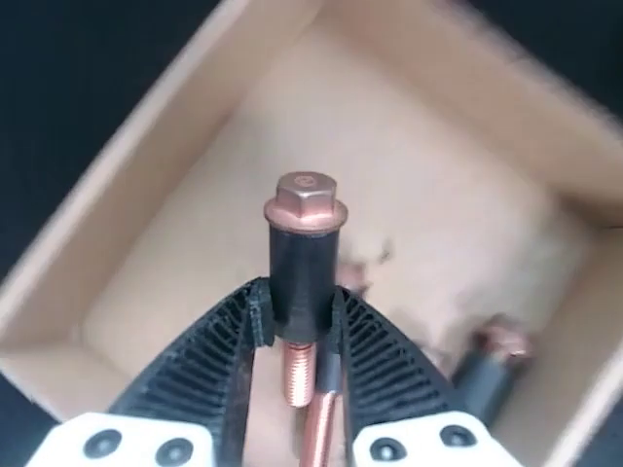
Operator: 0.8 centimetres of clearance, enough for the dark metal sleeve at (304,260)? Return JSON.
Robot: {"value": false}
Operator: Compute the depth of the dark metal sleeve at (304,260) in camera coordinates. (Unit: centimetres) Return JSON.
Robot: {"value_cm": 11.5}
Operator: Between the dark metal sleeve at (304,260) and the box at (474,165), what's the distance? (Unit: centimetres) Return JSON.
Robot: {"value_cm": 8.6}
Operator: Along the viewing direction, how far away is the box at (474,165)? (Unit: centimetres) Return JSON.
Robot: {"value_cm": 16.5}
